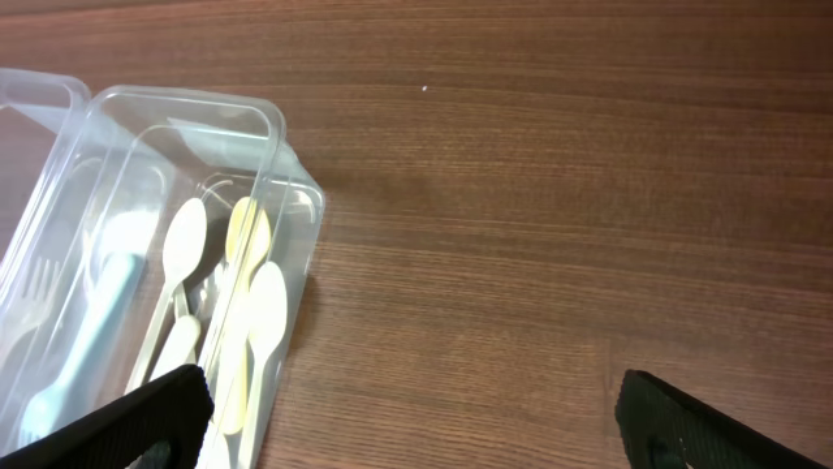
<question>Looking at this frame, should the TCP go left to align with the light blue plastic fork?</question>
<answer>Yep.</answer>
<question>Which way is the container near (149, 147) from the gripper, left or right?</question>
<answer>Left.</answer>
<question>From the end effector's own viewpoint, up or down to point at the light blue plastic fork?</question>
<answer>Down.</answer>
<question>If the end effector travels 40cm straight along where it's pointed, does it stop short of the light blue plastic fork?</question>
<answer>Nope.</answer>
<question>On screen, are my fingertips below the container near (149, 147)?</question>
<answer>Yep.</answer>
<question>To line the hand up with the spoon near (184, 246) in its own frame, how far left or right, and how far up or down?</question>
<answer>Left: 16.7cm / down: 6.4cm.</answer>
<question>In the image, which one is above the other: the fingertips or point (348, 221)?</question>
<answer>Point (348, 221).</answer>
